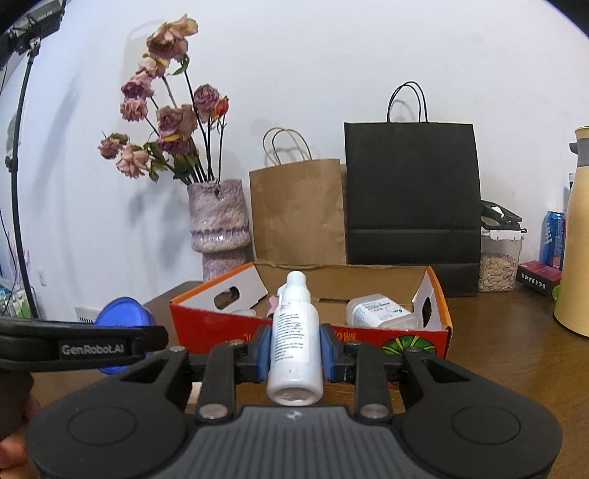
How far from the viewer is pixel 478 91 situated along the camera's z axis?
0.418m

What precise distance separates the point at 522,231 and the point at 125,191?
1.027 m

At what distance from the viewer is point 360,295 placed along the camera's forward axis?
456mm

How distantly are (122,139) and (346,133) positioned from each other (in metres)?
0.514

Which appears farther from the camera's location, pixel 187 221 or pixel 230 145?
pixel 187 221

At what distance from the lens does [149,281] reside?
0.764 metres

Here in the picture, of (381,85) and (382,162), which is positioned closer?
(382,162)

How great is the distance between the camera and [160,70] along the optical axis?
39.9 cm

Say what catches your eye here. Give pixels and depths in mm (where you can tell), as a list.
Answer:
- clear plastic container (379, 311)
- cream thermos (574, 236)
- box (368, 337)
- white spray bottle (295, 343): 122 mm
- seed jar (501, 262): 415 mm

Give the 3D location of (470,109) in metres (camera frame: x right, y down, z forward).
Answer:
(0.387, -0.347, 0.439)

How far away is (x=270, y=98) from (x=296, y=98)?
6.3 centimetres

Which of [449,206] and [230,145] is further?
[230,145]

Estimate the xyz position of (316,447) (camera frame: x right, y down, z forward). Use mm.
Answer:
(4, 35, 45)

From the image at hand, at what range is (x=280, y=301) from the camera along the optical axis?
0.158m

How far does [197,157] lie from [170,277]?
0.385 m

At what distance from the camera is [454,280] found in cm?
43.6

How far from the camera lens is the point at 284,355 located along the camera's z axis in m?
0.116

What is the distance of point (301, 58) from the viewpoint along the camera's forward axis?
0.500 meters
